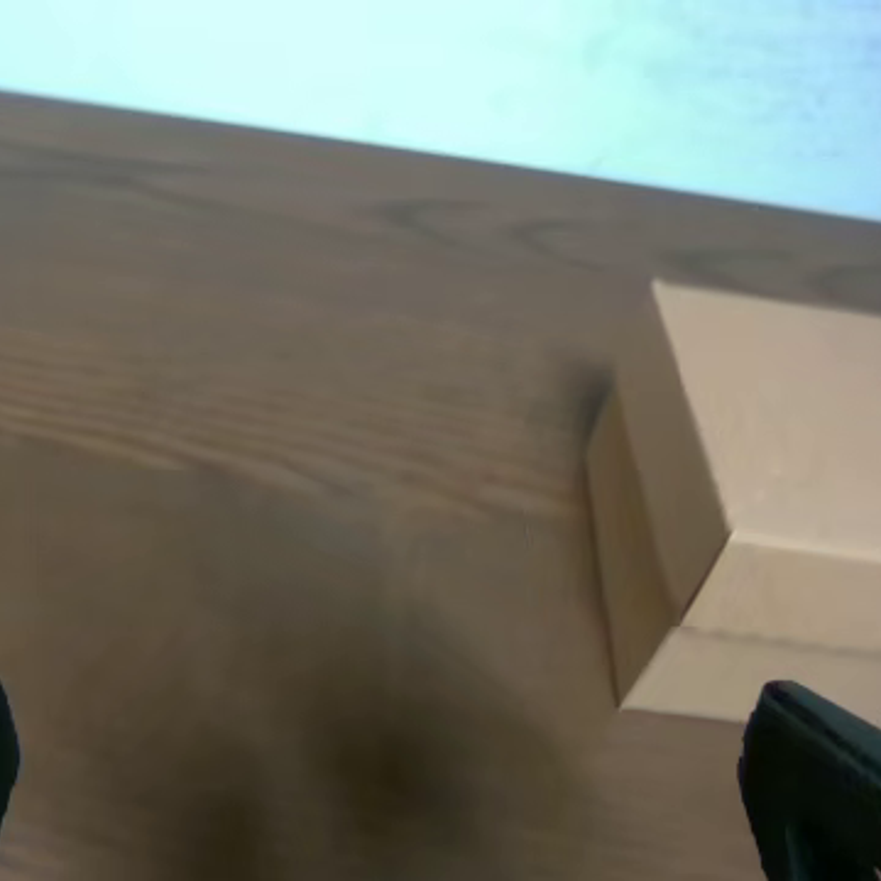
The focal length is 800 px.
1. How far forward until the jaws are level with the box near (869, 475)?
In the pointing direction, the distance still to close between the jaws and the box near (869, 475) is 14 centimeters.
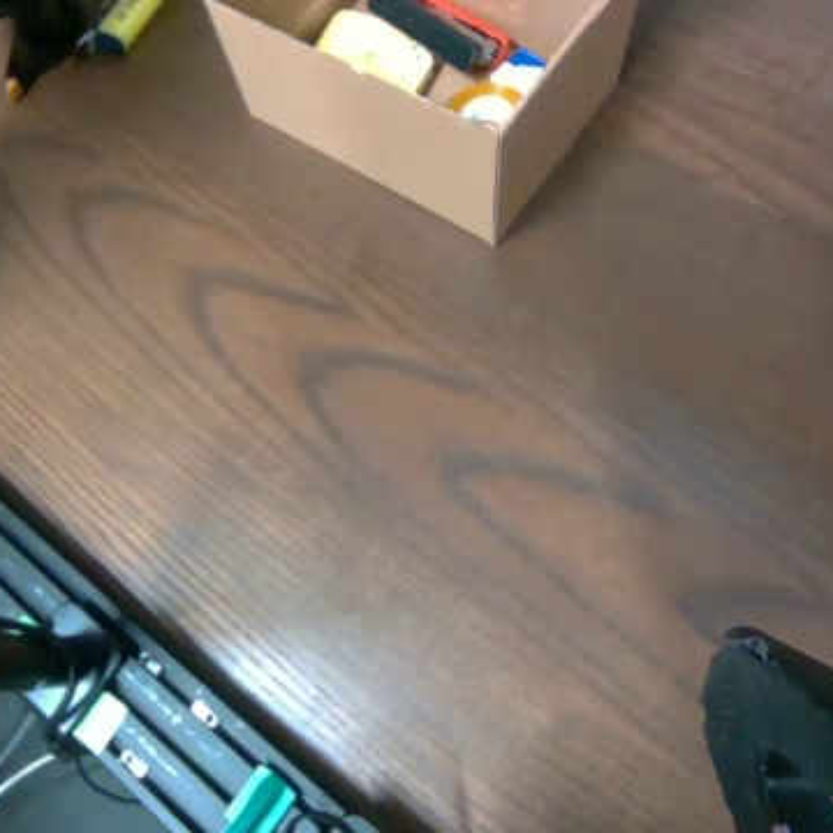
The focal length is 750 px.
2. How far forward until the jaws are level with the box near (468, 165)?
In the pointing direction, the distance still to close between the jaws and the box near (468, 165) is 34 centimeters.
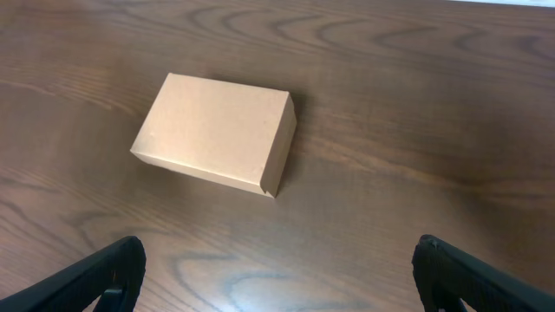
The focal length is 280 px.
3. How far forward until the jaws are level with the box near (217, 131)?
In the pointing direction, the distance still to close between the jaws and the box near (217, 131) is 28 centimeters.
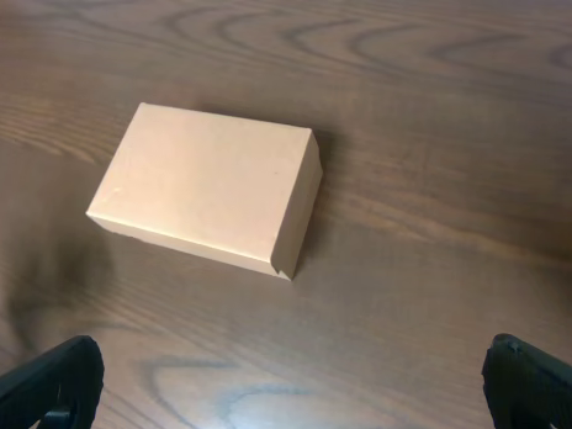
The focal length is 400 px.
4. How far forward until the jaws are level with the box near (207, 191)?
In the pointing direction, the distance still to close between the jaws and the box near (207, 191) is 28 centimeters.
